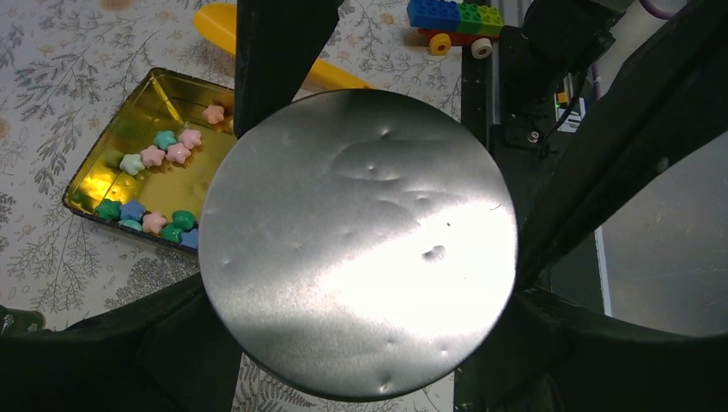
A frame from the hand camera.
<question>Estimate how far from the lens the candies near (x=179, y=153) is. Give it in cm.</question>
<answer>39.4</answer>
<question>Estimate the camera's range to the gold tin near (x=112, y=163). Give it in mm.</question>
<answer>379</answer>
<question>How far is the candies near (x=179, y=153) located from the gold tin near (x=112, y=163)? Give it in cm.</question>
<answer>6.6</answer>
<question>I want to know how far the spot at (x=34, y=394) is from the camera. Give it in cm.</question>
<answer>5.0</answer>
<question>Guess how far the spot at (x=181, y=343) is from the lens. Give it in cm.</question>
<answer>8.3</answer>
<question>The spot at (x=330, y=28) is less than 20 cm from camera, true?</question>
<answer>Yes.</answer>
